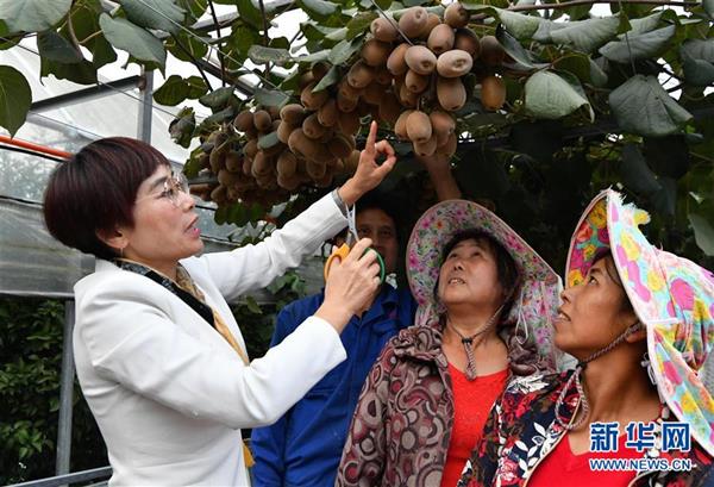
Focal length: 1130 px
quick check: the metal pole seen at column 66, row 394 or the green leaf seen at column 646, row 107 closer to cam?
The green leaf is nearer the lens.
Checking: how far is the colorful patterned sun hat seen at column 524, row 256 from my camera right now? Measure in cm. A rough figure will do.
Approximately 276 centimetres.
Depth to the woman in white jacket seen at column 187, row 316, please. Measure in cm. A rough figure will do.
About 230 centimetres.
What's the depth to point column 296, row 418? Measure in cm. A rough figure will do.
Somewhere near 302 centimetres.
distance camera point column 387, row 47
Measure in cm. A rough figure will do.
The depth is 221 centimetres.
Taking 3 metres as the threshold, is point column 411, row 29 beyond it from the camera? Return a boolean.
False
